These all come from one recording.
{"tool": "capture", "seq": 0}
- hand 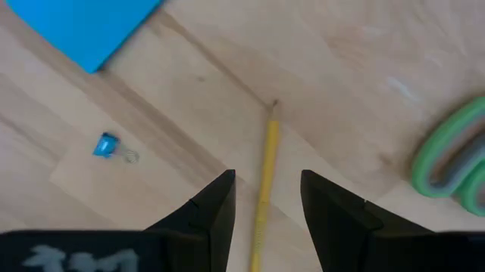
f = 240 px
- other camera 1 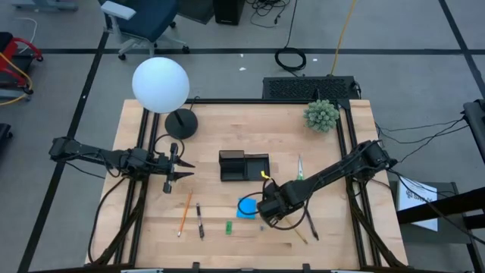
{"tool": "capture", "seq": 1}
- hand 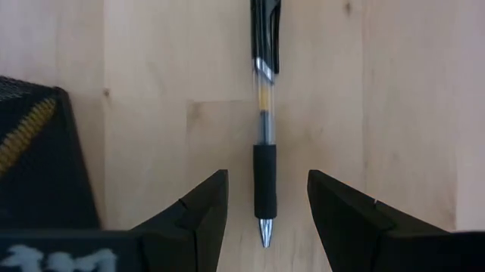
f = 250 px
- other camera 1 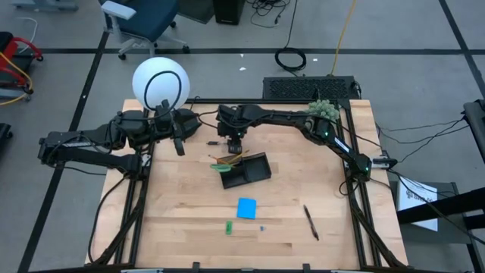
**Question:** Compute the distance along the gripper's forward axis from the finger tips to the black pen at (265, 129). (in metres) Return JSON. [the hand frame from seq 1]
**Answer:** {"result_m": 0.025}

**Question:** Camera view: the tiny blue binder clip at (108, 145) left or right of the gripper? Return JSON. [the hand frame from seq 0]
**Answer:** {"result": "left"}

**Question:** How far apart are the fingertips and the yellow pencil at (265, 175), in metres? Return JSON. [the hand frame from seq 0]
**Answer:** {"result_m": 0.054}

